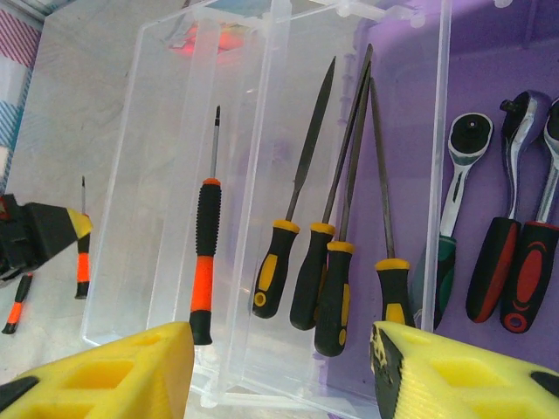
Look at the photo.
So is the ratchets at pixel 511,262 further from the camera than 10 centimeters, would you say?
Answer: Yes
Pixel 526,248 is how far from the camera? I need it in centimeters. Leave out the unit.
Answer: 20.1
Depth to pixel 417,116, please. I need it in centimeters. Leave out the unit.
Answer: 26.7
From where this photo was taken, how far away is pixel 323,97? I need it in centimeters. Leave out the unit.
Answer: 22.4
